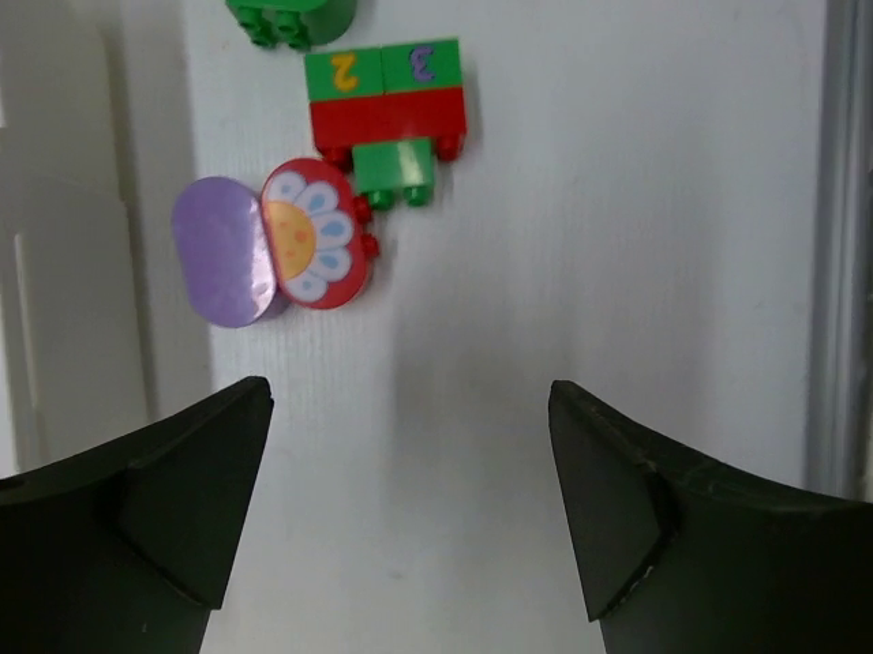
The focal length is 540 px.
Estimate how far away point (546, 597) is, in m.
0.270
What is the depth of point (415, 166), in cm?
22.2
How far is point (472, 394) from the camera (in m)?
0.260
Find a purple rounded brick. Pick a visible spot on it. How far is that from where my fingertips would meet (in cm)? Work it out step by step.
Where the fingertips would meet: pixel (406, 392), depth ≈ 14.9 cm
Purple rounded brick: pixel (223, 245), depth ≈ 22.3 cm
Forward = object depth − fingertip depth = 22.3 − 14.9 = 7.4 cm
Right of the fingertips ≈ -7.9 cm
Down from the fingertips ≈ -5.3 cm
Total distance = √(forward² + right² + down²) = √(7.4² + (-7.9)² + (-5.3)²) = 12.1 cm
